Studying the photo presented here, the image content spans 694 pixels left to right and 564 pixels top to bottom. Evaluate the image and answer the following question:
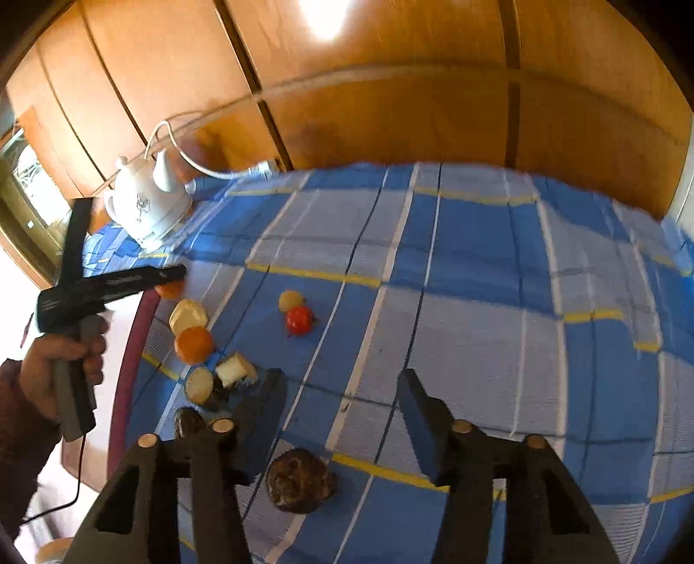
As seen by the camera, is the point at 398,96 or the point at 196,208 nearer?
the point at 398,96

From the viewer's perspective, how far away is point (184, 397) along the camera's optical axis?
0.739 feet

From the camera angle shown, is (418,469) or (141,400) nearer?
(418,469)

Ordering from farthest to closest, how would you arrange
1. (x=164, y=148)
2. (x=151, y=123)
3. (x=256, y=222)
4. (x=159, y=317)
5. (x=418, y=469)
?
1. (x=164, y=148)
2. (x=151, y=123)
3. (x=256, y=222)
4. (x=159, y=317)
5. (x=418, y=469)

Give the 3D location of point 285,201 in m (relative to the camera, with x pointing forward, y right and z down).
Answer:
(0.372, -0.083, -0.152)

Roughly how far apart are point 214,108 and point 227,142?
0.08 m

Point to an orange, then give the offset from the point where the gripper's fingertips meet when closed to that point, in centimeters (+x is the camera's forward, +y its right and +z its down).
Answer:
(194, 344), offset (9.5, -14.0, 0.3)

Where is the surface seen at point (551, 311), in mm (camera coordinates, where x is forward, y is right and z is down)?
(185, 189, 8)

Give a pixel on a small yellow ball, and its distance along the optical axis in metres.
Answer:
(291, 300), 0.244 metres

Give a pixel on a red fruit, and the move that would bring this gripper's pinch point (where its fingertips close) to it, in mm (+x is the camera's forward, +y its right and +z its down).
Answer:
[299,320], offset (97, -36, -21)

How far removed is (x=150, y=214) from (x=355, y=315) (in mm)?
419

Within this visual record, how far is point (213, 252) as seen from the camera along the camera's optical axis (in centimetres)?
34.3

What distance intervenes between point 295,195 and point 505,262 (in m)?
0.30

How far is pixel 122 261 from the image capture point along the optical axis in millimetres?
447

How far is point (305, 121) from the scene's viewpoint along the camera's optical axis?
0.36m

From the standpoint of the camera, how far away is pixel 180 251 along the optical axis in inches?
14.25

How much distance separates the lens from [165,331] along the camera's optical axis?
0.27 metres

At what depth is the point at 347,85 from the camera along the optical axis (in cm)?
29.0

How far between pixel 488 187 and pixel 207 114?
50.4cm

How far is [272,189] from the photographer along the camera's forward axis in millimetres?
407
